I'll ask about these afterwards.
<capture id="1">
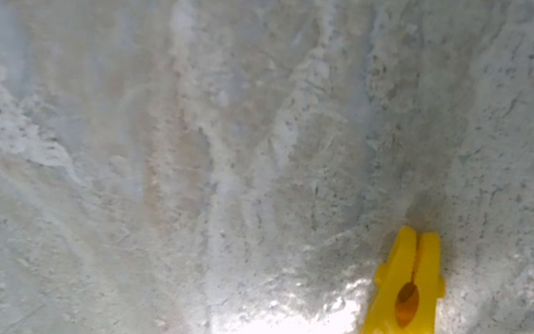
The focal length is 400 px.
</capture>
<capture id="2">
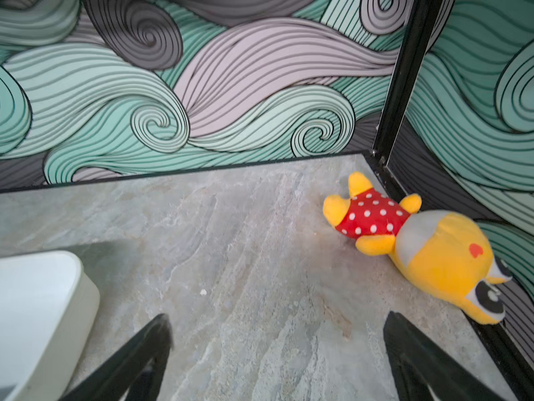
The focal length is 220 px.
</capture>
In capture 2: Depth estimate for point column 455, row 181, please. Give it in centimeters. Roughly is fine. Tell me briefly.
34 cm from the camera.
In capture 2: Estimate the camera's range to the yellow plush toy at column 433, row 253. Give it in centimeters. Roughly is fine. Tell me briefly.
Looks like 24 cm.
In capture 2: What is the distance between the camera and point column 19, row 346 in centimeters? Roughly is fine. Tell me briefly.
Approximately 27 cm.
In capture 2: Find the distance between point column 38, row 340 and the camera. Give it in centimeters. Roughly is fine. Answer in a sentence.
It's 27 cm away.
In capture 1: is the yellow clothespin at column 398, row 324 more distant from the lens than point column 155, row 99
no
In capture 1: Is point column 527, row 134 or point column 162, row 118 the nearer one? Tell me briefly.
Should be point column 527, row 134.
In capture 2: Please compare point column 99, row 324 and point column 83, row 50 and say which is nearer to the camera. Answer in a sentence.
It looks like point column 99, row 324 is nearer.
